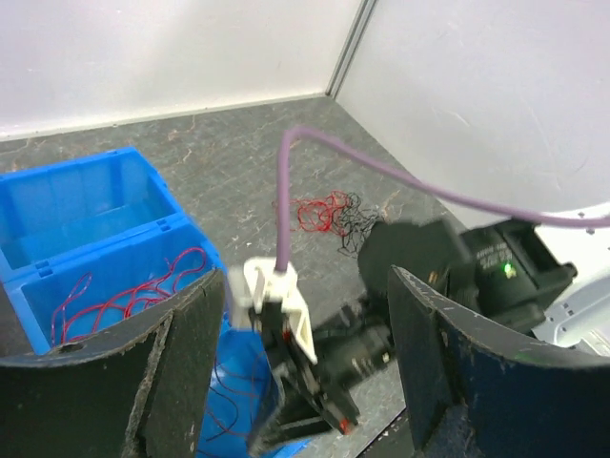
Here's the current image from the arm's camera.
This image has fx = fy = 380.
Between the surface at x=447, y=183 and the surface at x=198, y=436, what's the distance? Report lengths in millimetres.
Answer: 911 mm
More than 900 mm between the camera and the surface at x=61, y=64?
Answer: no
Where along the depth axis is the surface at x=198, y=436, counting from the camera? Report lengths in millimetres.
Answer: 114 mm
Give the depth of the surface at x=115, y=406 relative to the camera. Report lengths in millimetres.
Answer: 67 mm
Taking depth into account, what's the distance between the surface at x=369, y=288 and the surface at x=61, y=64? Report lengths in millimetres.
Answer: 664 mm
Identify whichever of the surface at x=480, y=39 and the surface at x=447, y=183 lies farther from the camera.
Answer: the surface at x=447, y=183
